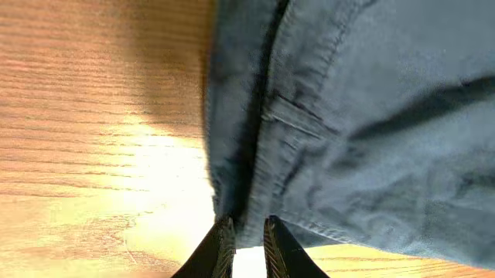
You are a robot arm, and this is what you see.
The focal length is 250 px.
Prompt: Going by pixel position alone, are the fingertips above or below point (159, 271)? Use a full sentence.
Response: In the frame, the fingertips are above point (159, 271).

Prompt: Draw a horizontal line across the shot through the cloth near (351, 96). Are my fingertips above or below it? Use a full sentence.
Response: In the shot, the fingertips are below the cloth near (351, 96).

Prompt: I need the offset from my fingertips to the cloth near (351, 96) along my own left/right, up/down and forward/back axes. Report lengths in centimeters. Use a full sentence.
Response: For the jaws to reach the cloth near (351, 96), they need to travel 7.4 cm to the right, 2.1 cm up and 10.4 cm forward.

